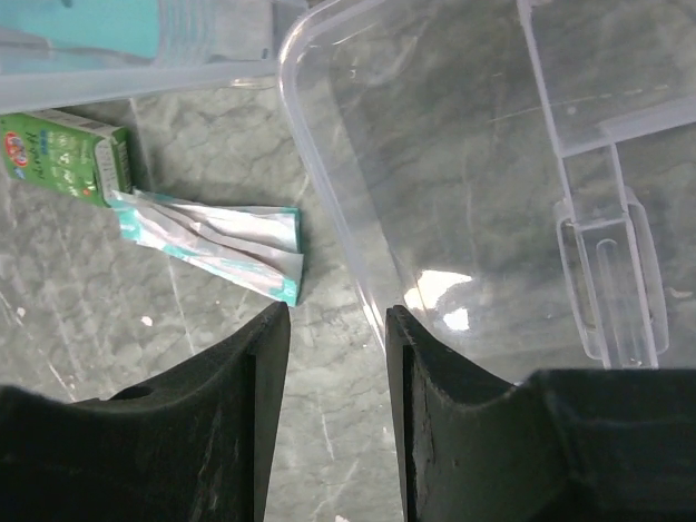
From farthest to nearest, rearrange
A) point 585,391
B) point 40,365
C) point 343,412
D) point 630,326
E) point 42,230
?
1. point 40,365
2. point 42,230
3. point 343,412
4. point 630,326
5. point 585,391

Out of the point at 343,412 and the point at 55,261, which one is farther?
the point at 55,261

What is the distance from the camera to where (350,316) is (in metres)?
0.19

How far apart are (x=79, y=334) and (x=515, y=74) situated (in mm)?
280

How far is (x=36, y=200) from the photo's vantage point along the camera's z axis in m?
0.24

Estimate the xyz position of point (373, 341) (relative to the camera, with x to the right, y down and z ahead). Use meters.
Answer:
(0.011, 0.035, 0.191)

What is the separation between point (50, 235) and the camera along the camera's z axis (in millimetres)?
244

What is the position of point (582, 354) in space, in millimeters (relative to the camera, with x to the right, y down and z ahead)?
(86, 34, 158)

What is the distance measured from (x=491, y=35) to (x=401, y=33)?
28mm

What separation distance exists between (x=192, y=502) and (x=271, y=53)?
14.1 cm

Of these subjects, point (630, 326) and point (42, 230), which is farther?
point (42, 230)

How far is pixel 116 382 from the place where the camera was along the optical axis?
0.28 m

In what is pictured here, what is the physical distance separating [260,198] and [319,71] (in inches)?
2.24

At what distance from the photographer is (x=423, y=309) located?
0.17 metres

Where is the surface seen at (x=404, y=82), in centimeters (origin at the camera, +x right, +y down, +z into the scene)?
(1.9, -5.9, 14.3)

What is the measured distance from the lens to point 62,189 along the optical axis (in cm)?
19.4

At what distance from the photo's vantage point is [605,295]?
14.7cm

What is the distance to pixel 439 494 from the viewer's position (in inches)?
2.67

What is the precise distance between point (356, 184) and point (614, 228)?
0.09m

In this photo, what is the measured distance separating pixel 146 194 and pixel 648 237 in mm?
200

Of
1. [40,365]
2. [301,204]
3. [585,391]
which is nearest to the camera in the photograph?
[585,391]

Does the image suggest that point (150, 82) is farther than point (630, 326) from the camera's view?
No

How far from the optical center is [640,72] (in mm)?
119
